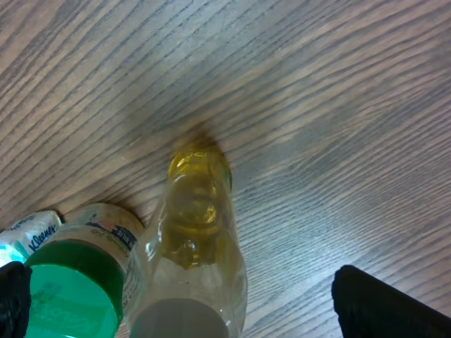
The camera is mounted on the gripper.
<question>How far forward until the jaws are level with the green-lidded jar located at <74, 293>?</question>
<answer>4.7 centimetres</answer>
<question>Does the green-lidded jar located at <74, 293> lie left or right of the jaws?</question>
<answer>left</answer>
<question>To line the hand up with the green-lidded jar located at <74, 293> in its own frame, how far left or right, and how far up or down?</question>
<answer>6.1 centimetres left and 5.7 centimetres down</answer>
